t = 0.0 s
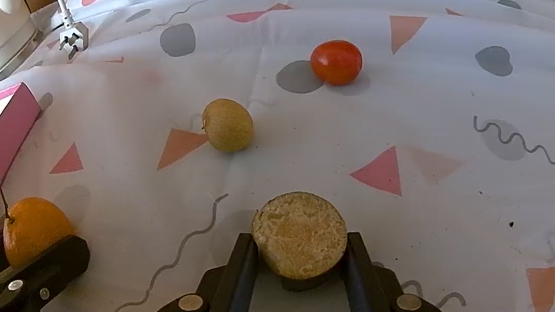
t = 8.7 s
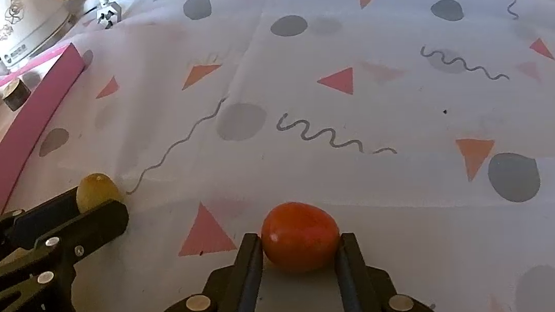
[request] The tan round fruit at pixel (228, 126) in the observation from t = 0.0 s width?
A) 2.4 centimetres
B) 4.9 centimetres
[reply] A) 2.4 centimetres
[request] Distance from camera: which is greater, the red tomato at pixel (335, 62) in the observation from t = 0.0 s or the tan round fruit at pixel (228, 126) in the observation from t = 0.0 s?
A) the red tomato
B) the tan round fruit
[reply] A) the red tomato
